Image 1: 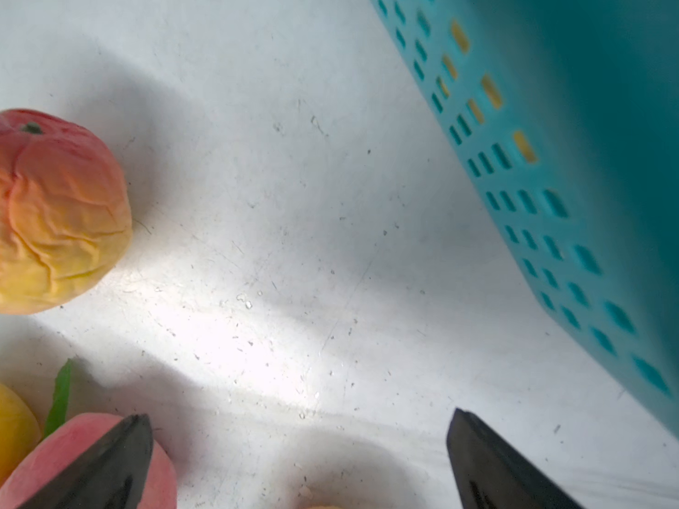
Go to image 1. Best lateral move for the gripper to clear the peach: right.
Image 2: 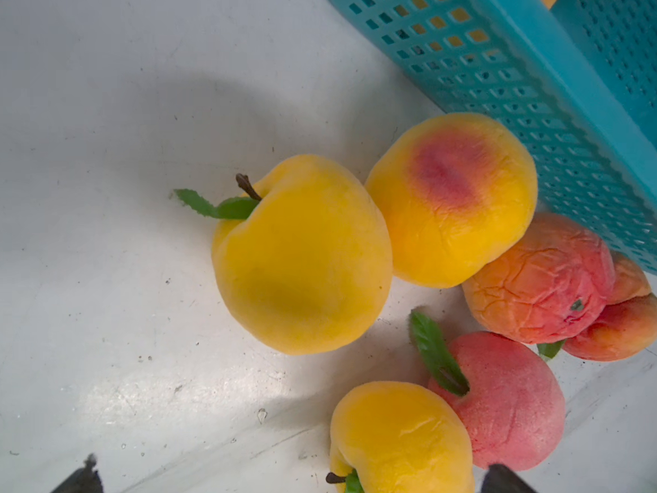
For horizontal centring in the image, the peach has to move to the left.
